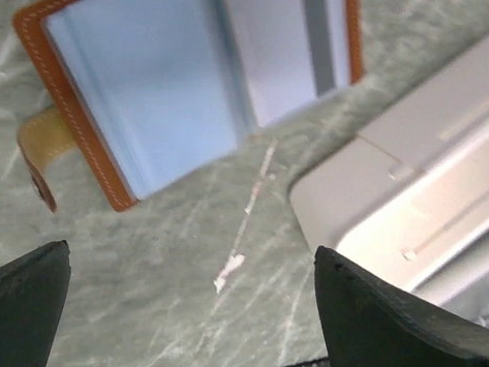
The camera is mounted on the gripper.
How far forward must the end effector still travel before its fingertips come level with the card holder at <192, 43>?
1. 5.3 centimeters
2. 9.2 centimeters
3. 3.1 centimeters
2
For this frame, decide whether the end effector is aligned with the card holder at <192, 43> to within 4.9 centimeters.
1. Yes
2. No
1
